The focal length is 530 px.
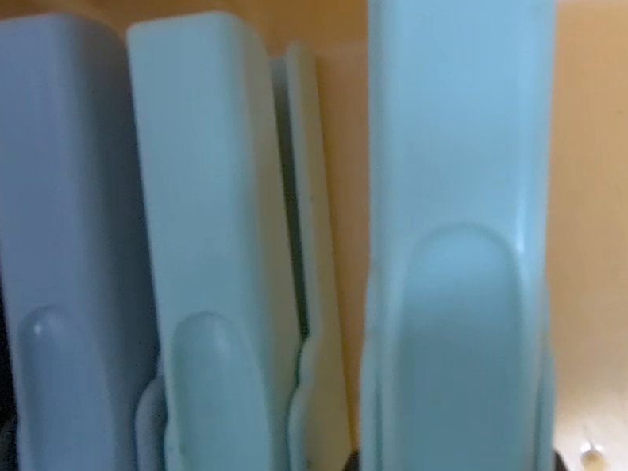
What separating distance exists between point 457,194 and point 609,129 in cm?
6.5

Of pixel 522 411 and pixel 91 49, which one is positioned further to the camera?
pixel 91 49

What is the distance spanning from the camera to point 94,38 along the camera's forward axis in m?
0.11

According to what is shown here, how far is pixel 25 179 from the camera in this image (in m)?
0.11

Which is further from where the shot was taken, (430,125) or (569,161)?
(569,161)

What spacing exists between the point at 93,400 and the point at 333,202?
56mm

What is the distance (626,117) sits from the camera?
0.10 meters

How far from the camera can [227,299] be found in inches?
3.93

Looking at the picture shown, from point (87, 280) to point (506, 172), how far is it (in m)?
0.08

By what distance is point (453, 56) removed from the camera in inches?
2.29

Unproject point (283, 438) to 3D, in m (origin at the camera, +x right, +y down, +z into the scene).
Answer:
(-0.004, 0.033, 0.104)

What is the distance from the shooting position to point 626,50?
0.323 feet

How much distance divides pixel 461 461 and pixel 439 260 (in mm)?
24

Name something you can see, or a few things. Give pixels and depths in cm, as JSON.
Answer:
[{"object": "mint green pruning plier", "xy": [464, 120], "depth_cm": 5.9}]

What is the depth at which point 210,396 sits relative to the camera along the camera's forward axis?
0.337ft

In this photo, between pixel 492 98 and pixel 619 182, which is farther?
pixel 619 182

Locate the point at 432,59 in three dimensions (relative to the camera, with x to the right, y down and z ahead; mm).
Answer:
(13, -19, 59)

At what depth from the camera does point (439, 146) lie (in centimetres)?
6.0
